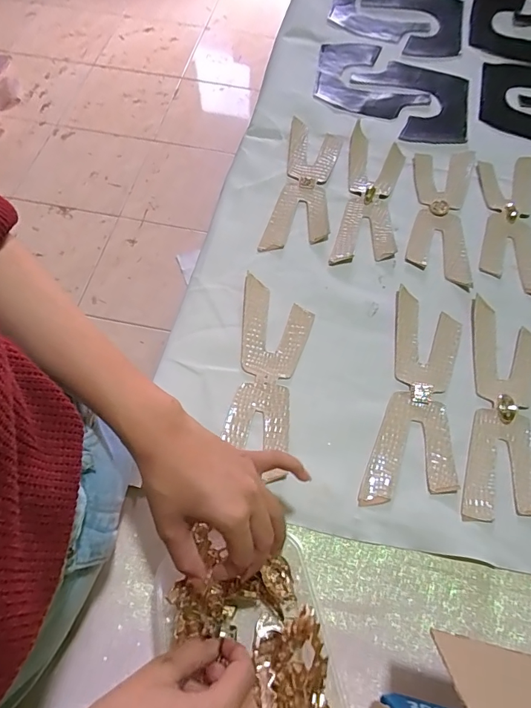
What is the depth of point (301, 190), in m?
0.568
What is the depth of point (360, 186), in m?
0.558
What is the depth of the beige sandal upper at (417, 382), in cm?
44.0
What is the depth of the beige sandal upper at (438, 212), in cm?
54.9
